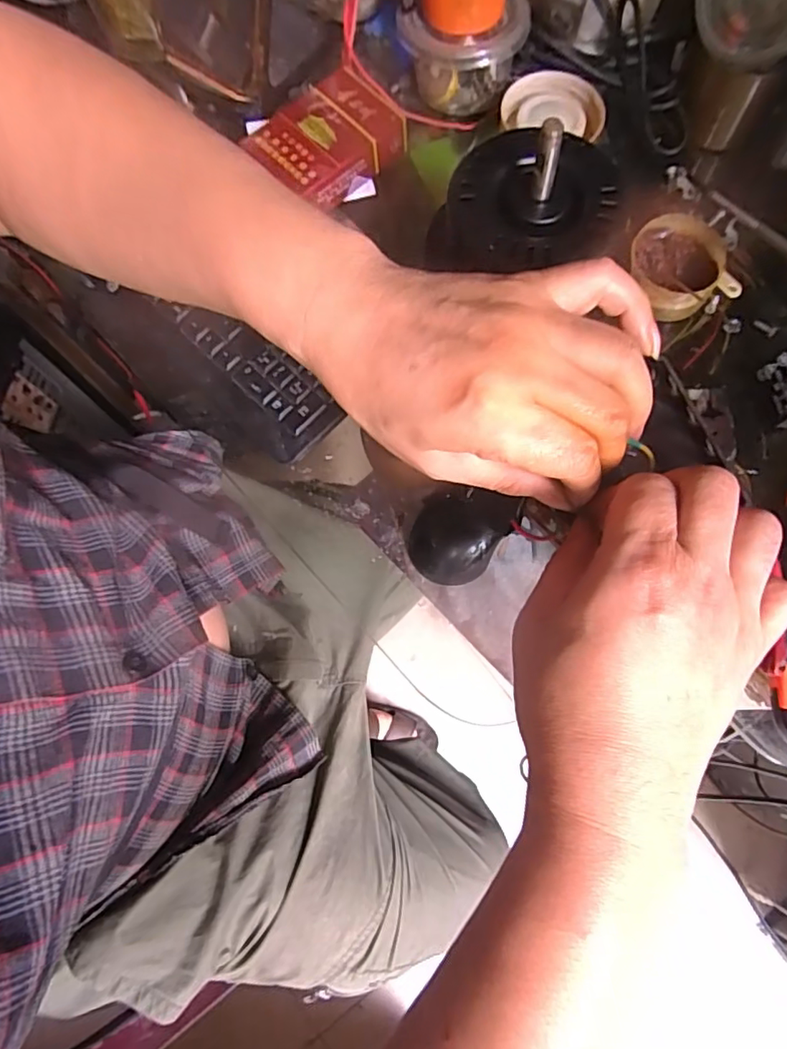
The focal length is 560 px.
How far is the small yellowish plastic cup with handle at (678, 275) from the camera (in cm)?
33.3
